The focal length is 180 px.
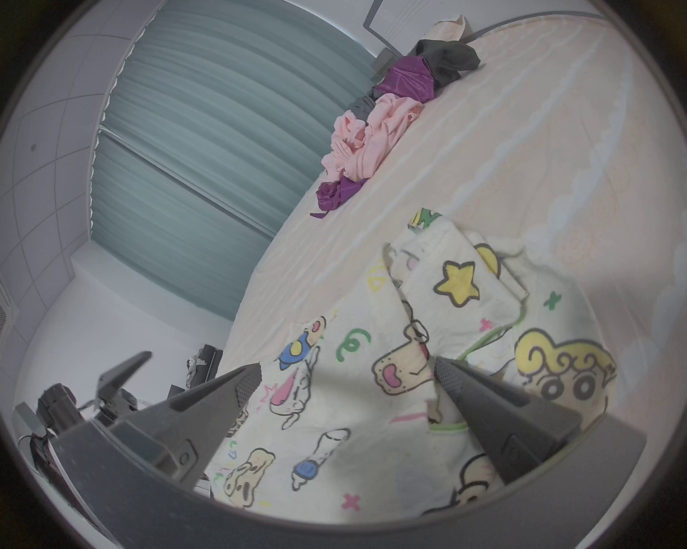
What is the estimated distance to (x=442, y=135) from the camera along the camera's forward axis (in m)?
0.19

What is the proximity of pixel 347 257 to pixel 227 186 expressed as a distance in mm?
1695

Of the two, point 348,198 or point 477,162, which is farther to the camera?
point 348,198

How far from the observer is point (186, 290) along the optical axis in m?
1.98

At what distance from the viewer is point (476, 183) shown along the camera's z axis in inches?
4.69

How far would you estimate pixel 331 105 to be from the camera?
1105 mm

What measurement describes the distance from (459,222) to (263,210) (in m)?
1.73

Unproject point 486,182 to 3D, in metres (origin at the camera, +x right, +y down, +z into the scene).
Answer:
(0.110, -0.071, 0.111)

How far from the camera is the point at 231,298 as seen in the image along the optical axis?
2.18m

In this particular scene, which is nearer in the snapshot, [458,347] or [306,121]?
[458,347]

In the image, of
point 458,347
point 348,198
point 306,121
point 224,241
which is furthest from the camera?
point 224,241

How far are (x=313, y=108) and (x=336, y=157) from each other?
1.26 meters

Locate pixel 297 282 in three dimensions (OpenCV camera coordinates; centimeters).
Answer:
(-8.6, 1.4, 34.7)

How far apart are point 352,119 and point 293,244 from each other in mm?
398

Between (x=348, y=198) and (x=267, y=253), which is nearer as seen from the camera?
(x=348, y=198)

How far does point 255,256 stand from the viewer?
1.87 metres

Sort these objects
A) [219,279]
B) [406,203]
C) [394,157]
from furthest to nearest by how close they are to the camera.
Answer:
[219,279] → [394,157] → [406,203]

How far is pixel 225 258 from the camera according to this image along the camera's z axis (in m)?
1.82

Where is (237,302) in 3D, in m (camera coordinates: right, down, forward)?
(-1.388, 0.360, 2.229)

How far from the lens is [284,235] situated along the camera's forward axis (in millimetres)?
919

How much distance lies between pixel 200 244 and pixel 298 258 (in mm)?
1903

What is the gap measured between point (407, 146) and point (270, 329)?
420 mm

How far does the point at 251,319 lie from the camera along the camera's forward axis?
585mm
